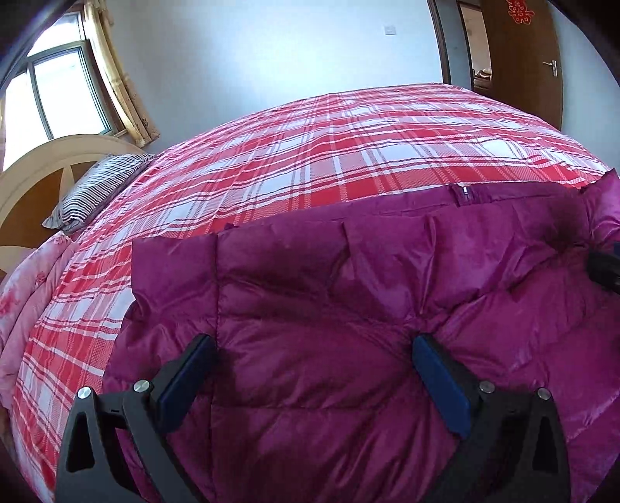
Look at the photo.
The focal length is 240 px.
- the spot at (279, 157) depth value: 14 inches
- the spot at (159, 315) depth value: 5 inches
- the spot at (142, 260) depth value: 5 inches
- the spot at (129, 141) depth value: 43 inches
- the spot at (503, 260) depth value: 3 inches
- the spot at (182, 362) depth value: 3 inches
